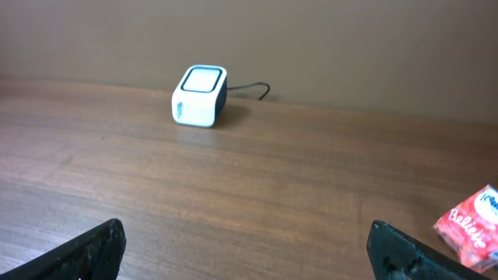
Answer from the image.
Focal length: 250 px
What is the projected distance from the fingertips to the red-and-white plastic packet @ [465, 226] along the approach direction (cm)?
Estimated 11.9 centimetres.
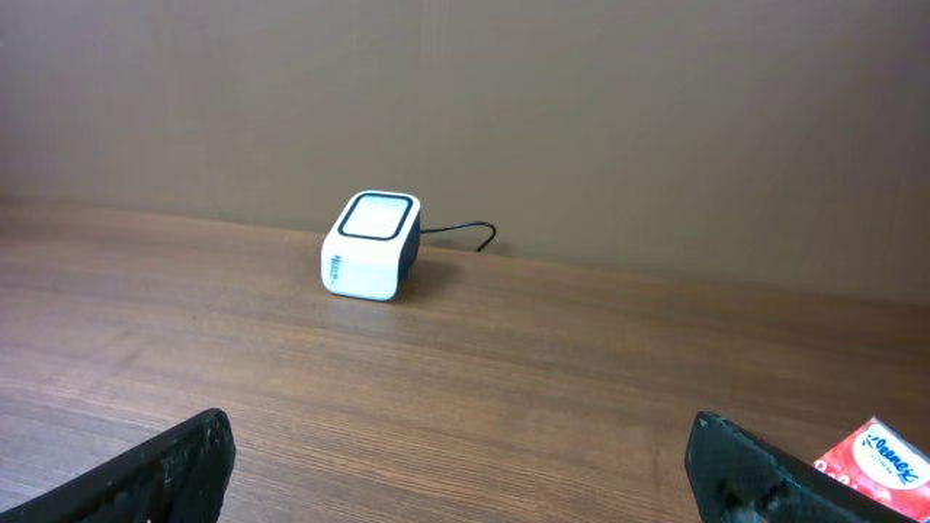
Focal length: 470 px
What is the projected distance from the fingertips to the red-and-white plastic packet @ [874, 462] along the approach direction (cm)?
Estimated 11.3 centimetres.
